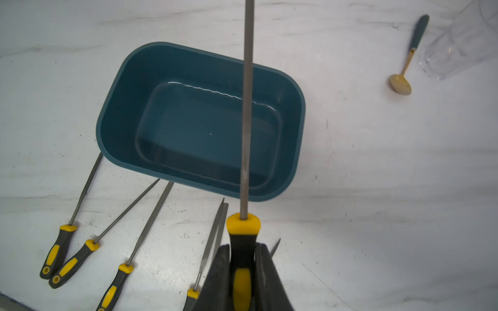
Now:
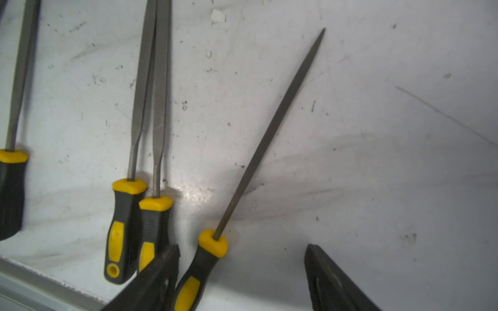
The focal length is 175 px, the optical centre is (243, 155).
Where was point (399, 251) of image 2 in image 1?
out of view
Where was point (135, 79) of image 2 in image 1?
[205, 241]
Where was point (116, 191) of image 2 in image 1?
[187, 296]
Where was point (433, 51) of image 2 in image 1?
[313, 253]
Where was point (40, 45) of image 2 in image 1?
[160, 213]
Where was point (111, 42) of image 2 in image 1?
[197, 221]
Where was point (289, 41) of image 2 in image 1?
[268, 239]
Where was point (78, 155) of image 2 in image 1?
[164, 271]
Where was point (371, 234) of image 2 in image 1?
out of view
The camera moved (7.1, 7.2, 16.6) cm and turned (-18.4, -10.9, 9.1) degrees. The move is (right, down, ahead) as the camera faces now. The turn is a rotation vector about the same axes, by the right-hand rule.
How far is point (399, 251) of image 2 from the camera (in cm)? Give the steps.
In image 1: out of view, so can't triangulate
Estimated depth ≈ 8.9 cm
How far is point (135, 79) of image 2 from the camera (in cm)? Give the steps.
In image 1: (205, 241)
Lens distortion: small, but non-square pixels can throw off triangulation
Estimated depth ≈ 10.4 cm
